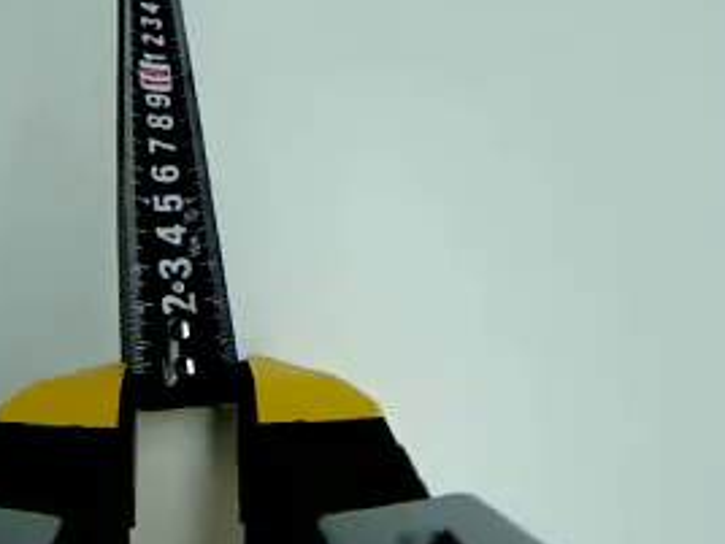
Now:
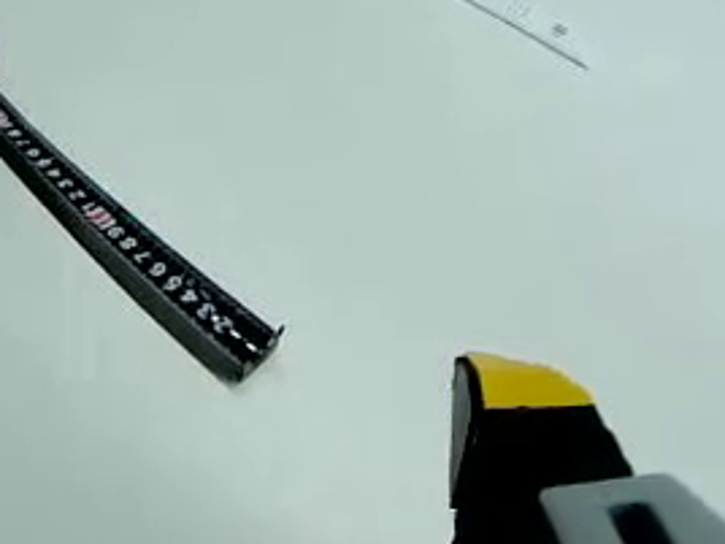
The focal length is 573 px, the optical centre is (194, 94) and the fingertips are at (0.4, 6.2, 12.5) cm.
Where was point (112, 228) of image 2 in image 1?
[157, 94]
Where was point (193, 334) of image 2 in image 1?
[134, 286]
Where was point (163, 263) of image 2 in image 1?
[182, 170]
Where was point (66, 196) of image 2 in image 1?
[139, 36]
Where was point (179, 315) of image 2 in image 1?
[134, 247]
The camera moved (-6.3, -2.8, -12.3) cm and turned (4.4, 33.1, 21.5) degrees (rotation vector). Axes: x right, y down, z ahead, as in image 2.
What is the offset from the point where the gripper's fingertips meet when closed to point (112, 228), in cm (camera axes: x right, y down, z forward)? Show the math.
Same point in image 1: (157, 94)
Lens distortion: small
Without the rotation = (157, 94) rotated by (-4.4, -33.1, -21.5) degrees = (-212, 234)
Shift in x = -212 - 112 = -324 px
Pixels from centre = -212 - 194 = -406 px
Depth = (focal length · move right - pixels from centre · move ahead) / shift = (573 · (-6.3) - (-406) · (-12.3)) / (-324) = (-3609.9 - 4993.8) / (-324) = -8603.7 / (-324) = 26.6 cm
Right of the camera ≈ -3.9 cm
Down from the camera ≈ 6.4 cm
From the fingertips = (right, down, depth) - fingertips = (-3.9, 6.4, 26.6) - (0.4, 6.2, 12.5) = (-4.3, 0.2, 14.1) cm
Between the fingers? no
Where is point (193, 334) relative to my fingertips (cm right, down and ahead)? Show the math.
Same point in image 1: (134, 286)
Lens distortion: large, but it has little effect on this depth
Without the rotation = (134, 286) rotated by (-4.4, -33.1, -21.5) degrees = (-151, 471)
Shift in x = -151 - 193 = -344 px
Pixels from centre = -151 - 194 = -345 px
Depth = (focal length · move right - pixels from centre · move ahead) / shift = (573 · (-6.3) - (-345) · (-12.3)) / (-344) = (-3609.9 - 4243.5) / (-344) = -7853.4 / (-344) = 22.8 cm
Right of the camera ≈ -0.1 cm
Down from the camera ≈ 10.2 cm
From the fingertips = (right, down, depth) - fingertips = (-0.1, 10.2, 22.8) - (0.4, 6.2, 12.5) = (-0.5, 4.0, 10.3) cm
Between the fingers? no
